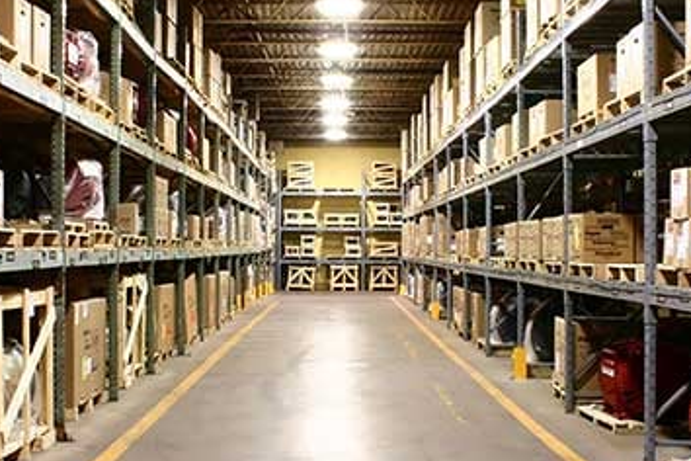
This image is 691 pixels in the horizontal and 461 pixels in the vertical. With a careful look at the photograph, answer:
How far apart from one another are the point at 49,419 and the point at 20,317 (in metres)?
0.89

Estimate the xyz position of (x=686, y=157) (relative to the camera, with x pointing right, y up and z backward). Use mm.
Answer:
(3699, 797, -10632)

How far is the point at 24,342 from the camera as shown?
7.26 m

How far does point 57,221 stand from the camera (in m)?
7.95

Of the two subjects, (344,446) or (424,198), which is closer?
(344,446)

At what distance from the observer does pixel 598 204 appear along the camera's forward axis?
1241cm

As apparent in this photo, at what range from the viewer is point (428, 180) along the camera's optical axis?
79.4 feet

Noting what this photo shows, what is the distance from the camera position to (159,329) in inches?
502

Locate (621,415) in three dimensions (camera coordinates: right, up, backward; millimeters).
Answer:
(2385, -1593, -8468)

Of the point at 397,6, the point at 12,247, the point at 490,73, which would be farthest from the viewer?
the point at 397,6

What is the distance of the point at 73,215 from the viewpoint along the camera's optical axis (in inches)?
359

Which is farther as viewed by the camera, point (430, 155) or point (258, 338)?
point (430, 155)

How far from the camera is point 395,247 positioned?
3580cm

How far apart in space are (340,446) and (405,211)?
2296cm

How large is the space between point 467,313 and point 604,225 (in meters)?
8.06

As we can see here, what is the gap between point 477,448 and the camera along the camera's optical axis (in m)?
7.61

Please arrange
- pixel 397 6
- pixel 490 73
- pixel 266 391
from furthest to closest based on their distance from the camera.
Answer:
pixel 397 6, pixel 490 73, pixel 266 391

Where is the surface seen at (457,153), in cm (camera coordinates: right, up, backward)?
(230, 158, -1998)

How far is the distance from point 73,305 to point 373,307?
1713 cm

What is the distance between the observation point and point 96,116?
920 cm

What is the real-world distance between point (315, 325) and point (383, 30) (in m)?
6.74

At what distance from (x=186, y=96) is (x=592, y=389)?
819cm

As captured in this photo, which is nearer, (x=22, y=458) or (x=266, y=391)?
(x=22, y=458)
